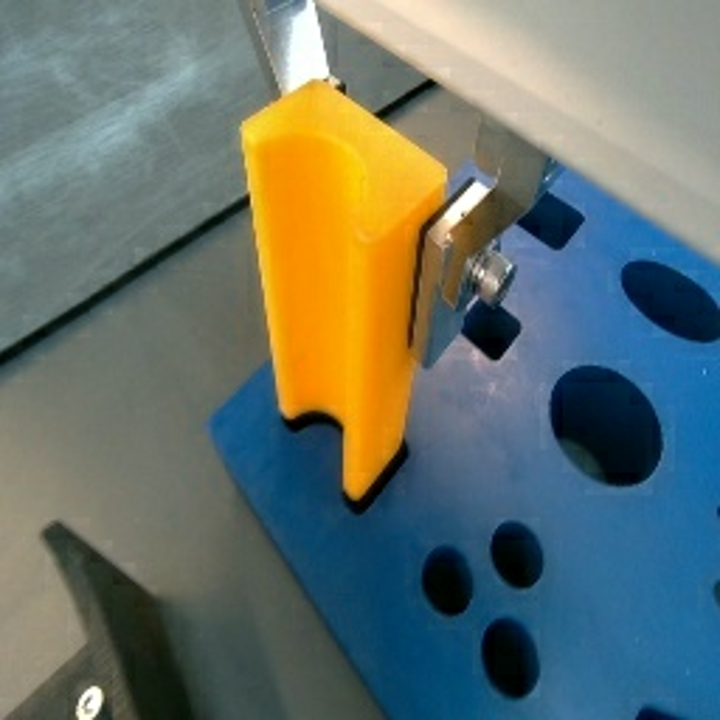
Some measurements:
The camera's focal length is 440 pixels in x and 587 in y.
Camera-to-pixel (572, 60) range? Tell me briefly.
Estimated at 6.4 centimeters.
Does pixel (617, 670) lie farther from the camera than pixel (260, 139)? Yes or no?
yes
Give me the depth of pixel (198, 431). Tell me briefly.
It's roughly 24.9 centimeters from the lens.
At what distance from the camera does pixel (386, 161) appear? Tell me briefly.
11.0 centimeters.
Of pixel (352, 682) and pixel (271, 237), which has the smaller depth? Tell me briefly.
Pixel (271, 237) is closer.
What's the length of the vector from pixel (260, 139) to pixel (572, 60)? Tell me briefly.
It comes to 7.8 centimeters.
